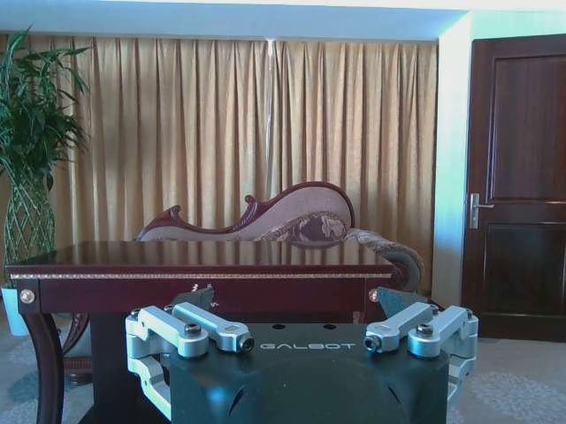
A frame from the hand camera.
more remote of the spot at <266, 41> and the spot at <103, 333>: the spot at <266, 41>
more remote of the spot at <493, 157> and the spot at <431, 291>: the spot at <431, 291>
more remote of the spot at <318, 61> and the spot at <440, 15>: the spot at <318, 61>
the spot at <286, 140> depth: 10.5 feet
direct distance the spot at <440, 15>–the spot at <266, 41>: 4.7 feet
